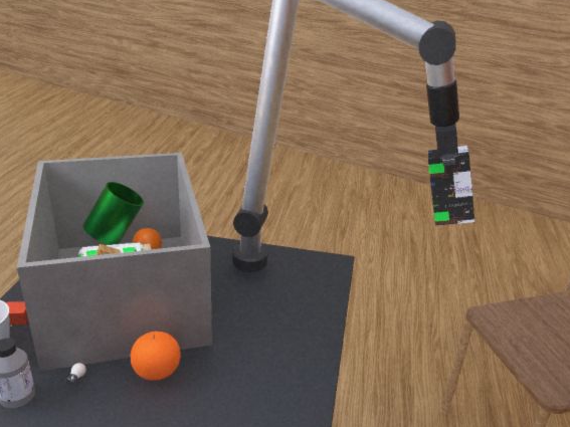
the bulb seen at [75, 373] depth value (centimeters): 98.0
sensor-to-pixel [223, 283] distance (centimeters): 124.9
foreground pick, the mug seen at [113, 213] vs the bottle seen at [11, 374]: bottle
more distant: pixel [173, 207] or the box seen at [451, 190]: pixel [173, 207]
3D distance between the bottle seen at [11, 374] and the bulb seen at [75, 373] (centimeters): 10.8
